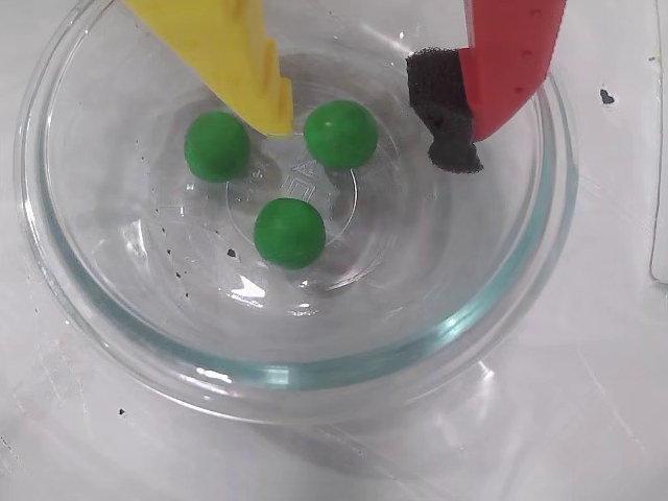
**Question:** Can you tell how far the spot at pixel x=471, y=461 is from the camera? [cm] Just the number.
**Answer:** 13.8

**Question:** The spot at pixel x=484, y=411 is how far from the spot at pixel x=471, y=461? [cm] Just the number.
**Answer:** 2.9

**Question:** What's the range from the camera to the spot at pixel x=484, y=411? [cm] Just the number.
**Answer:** 13.6

